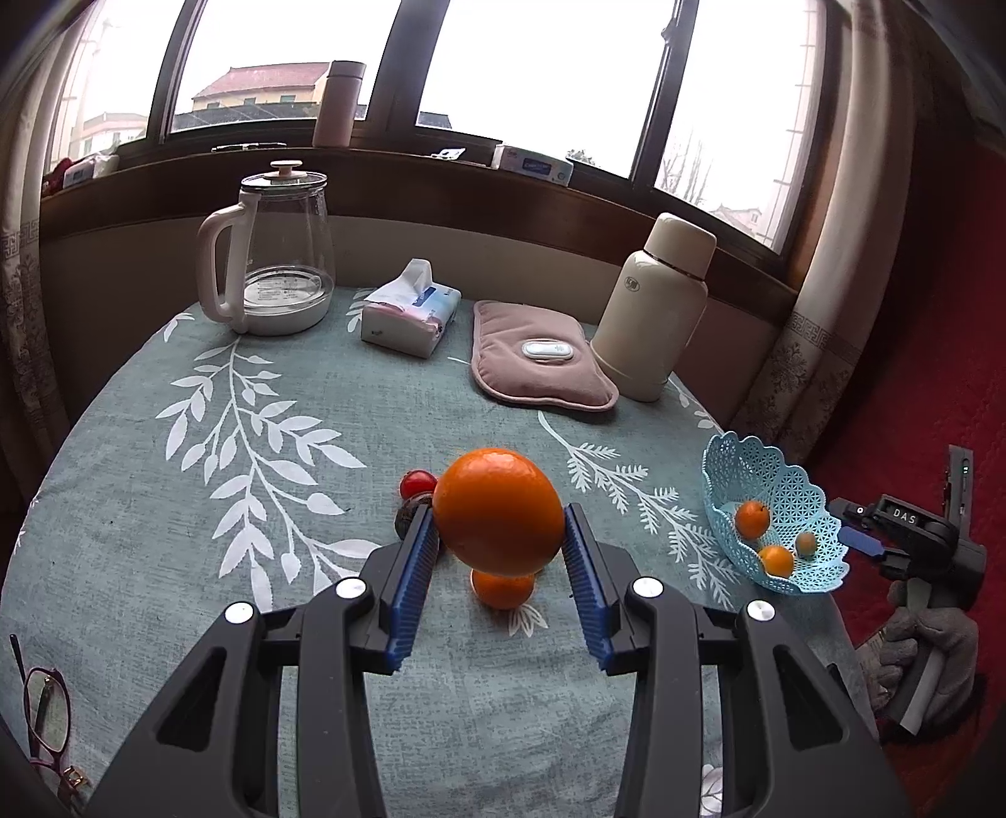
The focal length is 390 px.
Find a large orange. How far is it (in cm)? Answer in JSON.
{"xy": [498, 510], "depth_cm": 9.9}
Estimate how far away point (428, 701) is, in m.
0.167
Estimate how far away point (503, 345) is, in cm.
45.2
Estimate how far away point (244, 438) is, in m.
0.274
